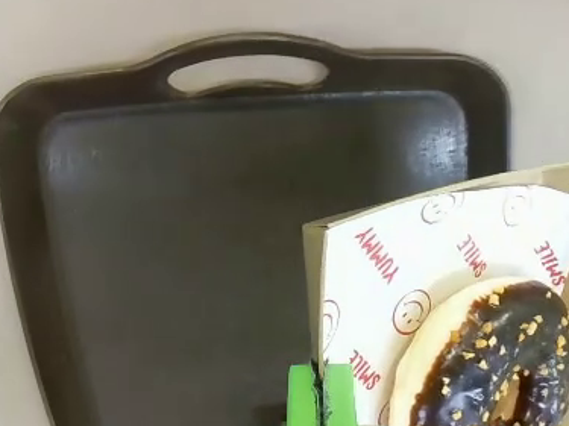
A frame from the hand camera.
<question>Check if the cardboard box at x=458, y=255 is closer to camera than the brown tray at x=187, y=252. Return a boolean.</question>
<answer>true</answer>
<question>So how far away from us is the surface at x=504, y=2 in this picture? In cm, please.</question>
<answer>29.8 cm</answer>
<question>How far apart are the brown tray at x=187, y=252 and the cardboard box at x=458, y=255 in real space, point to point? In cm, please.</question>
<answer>19.2 cm</answer>
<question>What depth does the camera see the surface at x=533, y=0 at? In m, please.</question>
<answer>0.298 m</answer>
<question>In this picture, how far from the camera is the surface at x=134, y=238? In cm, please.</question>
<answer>31.4 cm</answer>
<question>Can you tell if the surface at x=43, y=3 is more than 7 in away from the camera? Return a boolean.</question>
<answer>true</answer>
